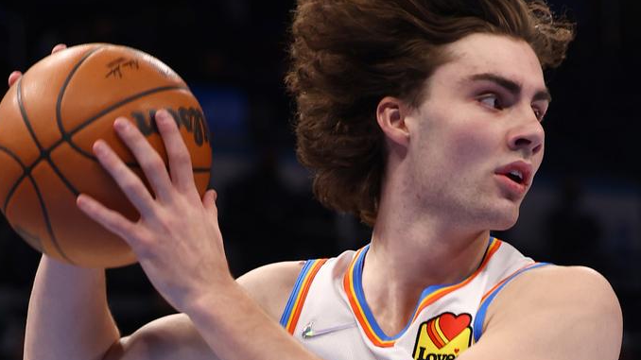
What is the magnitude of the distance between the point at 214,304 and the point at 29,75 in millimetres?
715

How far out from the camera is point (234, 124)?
16.7m

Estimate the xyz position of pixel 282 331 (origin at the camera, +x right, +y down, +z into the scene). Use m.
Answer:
(-0.07, 0.29, 2.83)

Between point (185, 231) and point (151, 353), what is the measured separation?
0.73 m

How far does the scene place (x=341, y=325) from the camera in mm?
3386

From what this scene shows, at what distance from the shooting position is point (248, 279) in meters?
3.60

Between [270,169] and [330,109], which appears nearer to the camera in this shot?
[330,109]

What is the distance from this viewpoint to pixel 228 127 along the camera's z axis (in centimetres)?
1661

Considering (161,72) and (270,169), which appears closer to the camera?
(161,72)

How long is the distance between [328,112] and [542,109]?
600 millimetres

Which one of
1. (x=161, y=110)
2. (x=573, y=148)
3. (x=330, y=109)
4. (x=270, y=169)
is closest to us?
(x=161, y=110)

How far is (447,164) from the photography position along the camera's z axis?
10.8ft

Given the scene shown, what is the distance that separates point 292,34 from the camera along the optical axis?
388 cm

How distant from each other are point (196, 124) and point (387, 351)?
68 cm

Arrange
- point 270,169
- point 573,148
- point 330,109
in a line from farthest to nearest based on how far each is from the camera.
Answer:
point 573,148 → point 270,169 → point 330,109

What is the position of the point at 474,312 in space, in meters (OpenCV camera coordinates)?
(0.35, 0.30, 3.27)

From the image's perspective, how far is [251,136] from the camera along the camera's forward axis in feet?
55.0

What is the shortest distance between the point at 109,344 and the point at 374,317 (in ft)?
2.07

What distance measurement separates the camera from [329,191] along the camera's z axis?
12.5 ft

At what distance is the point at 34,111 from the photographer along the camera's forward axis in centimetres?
307

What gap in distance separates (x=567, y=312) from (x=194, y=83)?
550 inches

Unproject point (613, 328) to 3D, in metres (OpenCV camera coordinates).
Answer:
(0.64, 0.33, 3.16)

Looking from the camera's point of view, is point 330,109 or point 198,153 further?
point 330,109
